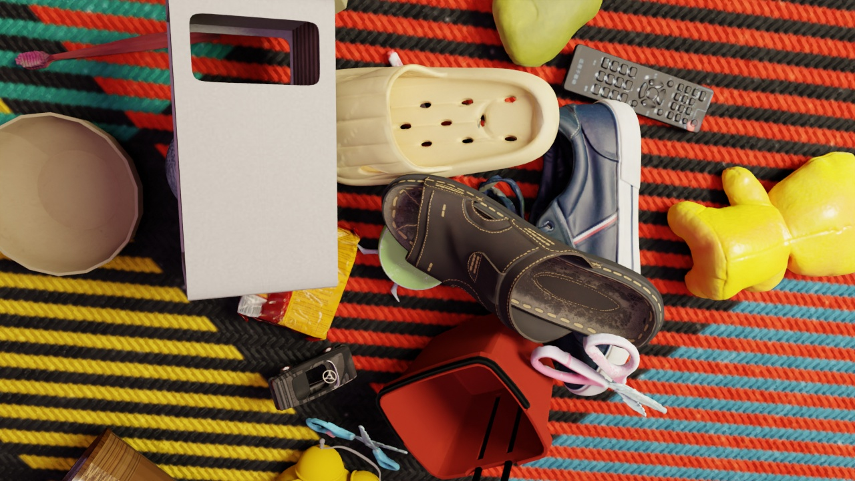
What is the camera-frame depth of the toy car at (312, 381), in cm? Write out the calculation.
Edge pixels: (271, 395), (353, 360)
Real size across the line of sight ≈ 9.2 cm
Size in the image = √((353 - 271)² + (395 - 360)²) = 89 px
Focal length ≈ 610 px
Depth = focal length × real size / size in the image = 610 × 9.2 / 89 = 63.1 cm
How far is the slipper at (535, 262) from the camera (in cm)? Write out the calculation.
Edge pixels: (382, 199), (651, 340)
Real size across the line of sight ≈ 26.4 cm
Size in the image = √((651 - 382)² + (340 - 199)²) = 304 px
Depth = focal length × real size / size in the image = 610 × 26.4 / 304 = 53.0 cm
